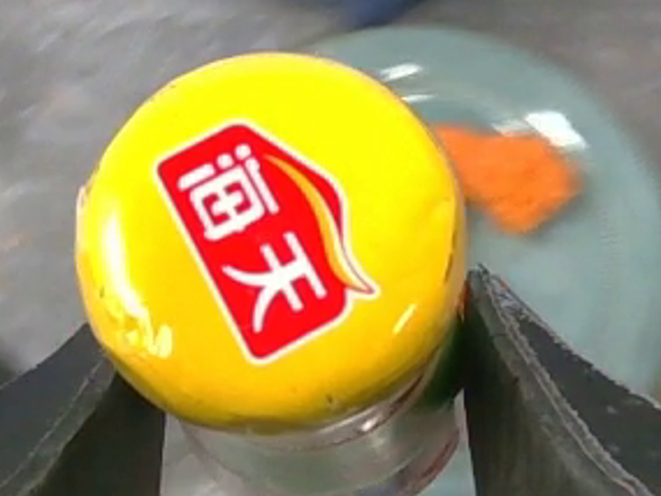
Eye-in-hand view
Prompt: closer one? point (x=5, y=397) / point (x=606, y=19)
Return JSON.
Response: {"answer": "point (x=5, y=397)"}

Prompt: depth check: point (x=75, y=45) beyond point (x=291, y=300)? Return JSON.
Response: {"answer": true}

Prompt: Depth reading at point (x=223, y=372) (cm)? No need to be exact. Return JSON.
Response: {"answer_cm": 8}

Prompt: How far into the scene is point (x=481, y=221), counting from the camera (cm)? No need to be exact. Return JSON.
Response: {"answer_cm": 43}

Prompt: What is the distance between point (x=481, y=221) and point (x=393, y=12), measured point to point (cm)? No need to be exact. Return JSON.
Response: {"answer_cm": 12}

